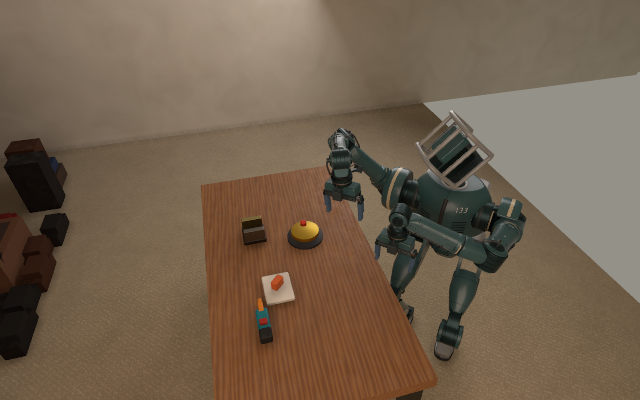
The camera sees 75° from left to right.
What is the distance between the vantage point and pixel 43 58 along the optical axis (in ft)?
11.23

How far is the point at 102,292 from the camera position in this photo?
2.55m

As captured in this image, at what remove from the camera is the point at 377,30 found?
13.140 ft

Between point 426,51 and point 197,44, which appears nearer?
point 197,44

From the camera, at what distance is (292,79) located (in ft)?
13.38

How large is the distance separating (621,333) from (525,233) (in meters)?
0.84

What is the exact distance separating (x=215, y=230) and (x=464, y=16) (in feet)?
11.63

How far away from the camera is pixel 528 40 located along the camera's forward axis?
4.50 m

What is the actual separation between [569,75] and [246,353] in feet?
16.90

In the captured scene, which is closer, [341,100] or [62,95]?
[62,95]

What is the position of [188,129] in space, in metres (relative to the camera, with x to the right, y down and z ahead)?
(-1.297, -0.695, 4.107)

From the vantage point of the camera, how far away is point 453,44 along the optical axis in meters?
4.30

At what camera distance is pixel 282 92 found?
4.13 meters

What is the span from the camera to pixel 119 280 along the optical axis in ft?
8.62

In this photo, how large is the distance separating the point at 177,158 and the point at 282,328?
269.0 centimetres

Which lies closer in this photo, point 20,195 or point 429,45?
point 20,195

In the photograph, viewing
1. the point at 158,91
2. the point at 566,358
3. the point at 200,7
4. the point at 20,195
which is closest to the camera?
the point at 566,358

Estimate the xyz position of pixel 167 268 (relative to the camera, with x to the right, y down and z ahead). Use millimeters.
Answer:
(-990, 445, 2704)

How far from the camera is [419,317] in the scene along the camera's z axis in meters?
2.38

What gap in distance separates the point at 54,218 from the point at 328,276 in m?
2.25

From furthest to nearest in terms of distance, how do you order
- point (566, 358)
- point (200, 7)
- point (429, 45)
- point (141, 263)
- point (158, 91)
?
point (429, 45)
point (158, 91)
point (200, 7)
point (141, 263)
point (566, 358)

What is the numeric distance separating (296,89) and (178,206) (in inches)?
67.43

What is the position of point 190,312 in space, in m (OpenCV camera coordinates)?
(-0.755, 0.656, 2.427)
